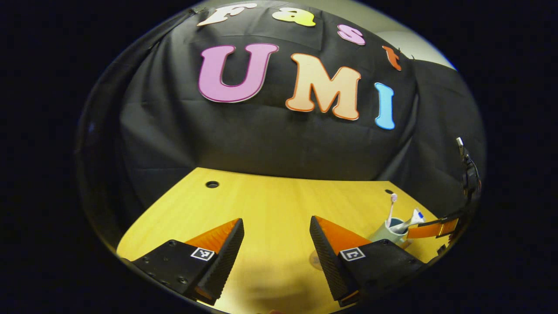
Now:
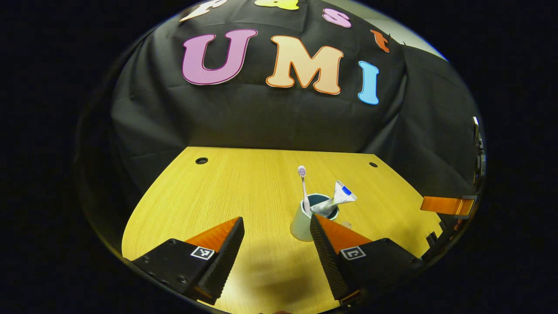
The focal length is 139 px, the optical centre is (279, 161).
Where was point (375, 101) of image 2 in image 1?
[392, 126]
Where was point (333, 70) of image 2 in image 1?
[351, 93]
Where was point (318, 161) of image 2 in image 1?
[335, 190]
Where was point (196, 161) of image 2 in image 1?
[206, 184]
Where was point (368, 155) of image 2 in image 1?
[383, 183]
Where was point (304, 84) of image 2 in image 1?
[324, 109]
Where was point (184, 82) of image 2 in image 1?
[200, 96]
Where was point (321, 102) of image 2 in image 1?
[339, 128]
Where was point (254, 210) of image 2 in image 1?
[271, 244]
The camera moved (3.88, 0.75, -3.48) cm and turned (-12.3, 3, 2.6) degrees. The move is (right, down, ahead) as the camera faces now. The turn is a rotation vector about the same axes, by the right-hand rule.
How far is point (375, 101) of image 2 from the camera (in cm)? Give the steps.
In image 1: (392, 126)
Lens distortion: too large to triangulate
Estimated depth ≈ 56.3 cm
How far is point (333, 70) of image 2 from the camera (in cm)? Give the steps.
In image 1: (351, 93)
Lens distortion: too large to triangulate
Estimated depth ≈ 45.9 cm
